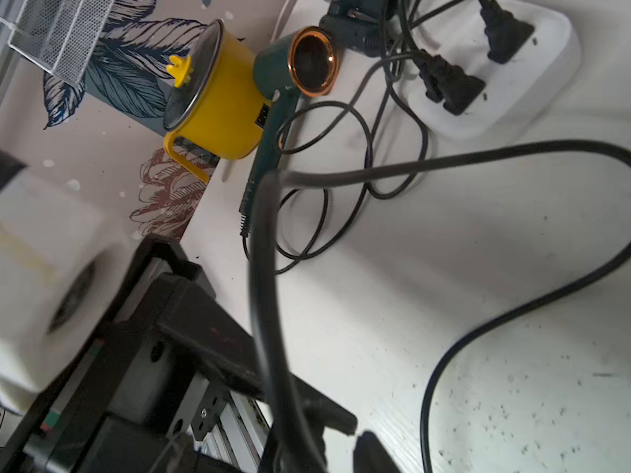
Relative to the white power strip, is the camera's pointing error a leftward one?
yes
If the hand sits mid-frame, which side of it, left or right, has more room to spare because of the white power strip?
left
Is the statement 'the black plug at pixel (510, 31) is to the right of the gripper, as the camera sees it' true or false?
true
The black plug would linger in the frame longest under a pan in which direction, right or left?
right
